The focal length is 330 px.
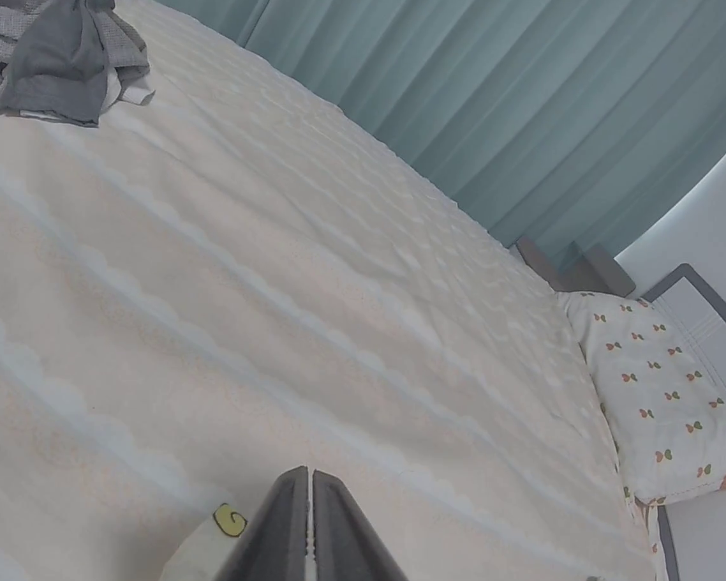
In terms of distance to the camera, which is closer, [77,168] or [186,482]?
[186,482]

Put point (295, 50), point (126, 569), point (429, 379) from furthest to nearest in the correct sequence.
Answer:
point (295, 50) → point (429, 379) → point (126, 569)

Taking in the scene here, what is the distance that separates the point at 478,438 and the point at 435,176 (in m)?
1.110

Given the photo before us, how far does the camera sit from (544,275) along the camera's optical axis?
3.803 ft

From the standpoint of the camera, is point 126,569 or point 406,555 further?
point 406,555

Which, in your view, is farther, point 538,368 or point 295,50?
point 295,50

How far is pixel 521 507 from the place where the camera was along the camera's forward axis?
26.9 cm

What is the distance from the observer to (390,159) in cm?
78.8

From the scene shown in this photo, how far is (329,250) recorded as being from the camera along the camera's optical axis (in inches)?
12.16

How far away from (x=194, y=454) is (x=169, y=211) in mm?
185

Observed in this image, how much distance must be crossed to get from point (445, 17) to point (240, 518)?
1312mm

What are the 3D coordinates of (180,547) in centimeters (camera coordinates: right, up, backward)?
(-7.2, -10.7, -10.0)

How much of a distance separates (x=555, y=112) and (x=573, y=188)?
0.312 meters

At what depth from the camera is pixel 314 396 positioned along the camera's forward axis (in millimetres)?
202

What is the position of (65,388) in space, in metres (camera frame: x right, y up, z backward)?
(-0.134, -0.045, -0.109)

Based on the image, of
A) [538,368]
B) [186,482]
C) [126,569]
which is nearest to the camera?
[126,569]

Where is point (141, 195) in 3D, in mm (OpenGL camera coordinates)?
(-171, 77, -218)

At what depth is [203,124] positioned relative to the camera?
33.4 cm

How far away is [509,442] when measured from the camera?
0.321 meters

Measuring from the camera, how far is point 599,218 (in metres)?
1.242

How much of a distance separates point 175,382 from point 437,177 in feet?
4.066

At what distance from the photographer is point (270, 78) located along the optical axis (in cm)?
67.9

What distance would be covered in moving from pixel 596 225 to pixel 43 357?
5.409ft
